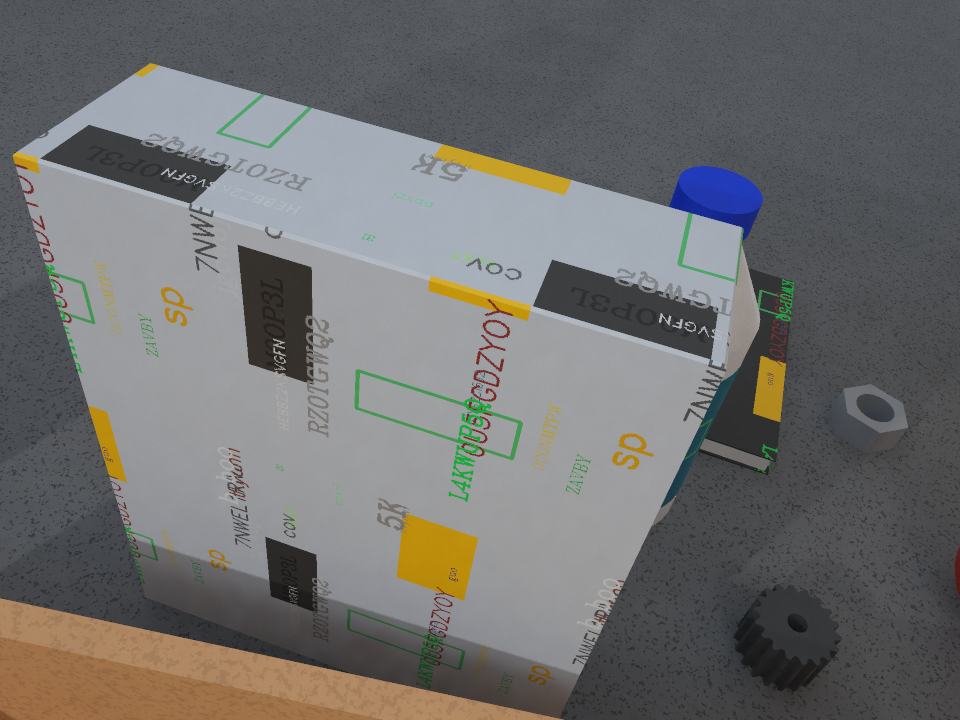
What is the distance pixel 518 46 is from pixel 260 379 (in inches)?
24.23

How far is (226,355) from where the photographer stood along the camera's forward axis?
21.2 cm

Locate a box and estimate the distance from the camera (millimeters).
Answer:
(375, 377), 201 millimeters

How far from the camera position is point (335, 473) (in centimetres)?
23.2

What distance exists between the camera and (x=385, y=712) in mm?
233

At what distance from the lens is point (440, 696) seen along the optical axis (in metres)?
0.238

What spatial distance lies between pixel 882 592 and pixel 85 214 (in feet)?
1.179

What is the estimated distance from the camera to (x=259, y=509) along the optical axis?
0.257 meters

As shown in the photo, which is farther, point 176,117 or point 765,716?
point 765,716

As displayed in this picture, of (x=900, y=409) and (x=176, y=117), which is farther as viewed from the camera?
(x=900, y=409)

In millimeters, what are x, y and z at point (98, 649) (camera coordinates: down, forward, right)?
(83, 235, -110)

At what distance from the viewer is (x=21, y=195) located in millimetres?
500

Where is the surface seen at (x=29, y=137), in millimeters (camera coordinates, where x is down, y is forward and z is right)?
(-148, 545, -299)

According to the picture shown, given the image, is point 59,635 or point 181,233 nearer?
point 181,233

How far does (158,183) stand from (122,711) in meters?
0.172

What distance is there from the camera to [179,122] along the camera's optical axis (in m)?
0.206

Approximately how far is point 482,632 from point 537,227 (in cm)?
14.0

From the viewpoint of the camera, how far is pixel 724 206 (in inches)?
11.02
